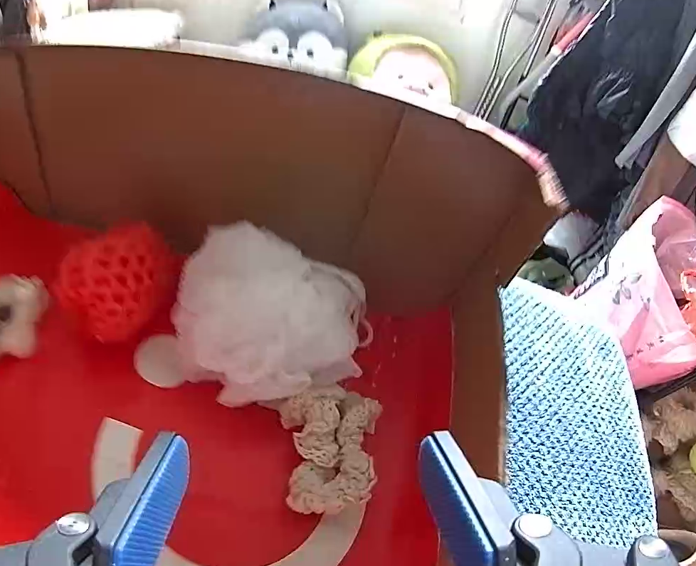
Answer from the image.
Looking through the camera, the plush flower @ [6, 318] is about 186 millimeters away.
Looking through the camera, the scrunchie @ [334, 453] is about 192 millimeters away.
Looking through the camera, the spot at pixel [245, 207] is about 228 millimeters away.
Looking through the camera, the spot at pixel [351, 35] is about 1505 millimeters away.
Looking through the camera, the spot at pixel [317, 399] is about 201 millimeters away.
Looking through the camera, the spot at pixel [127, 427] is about 185 millimeters away.
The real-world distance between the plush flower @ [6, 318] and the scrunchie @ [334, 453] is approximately 192 millimeters.
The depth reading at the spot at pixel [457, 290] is 248 millimeters.
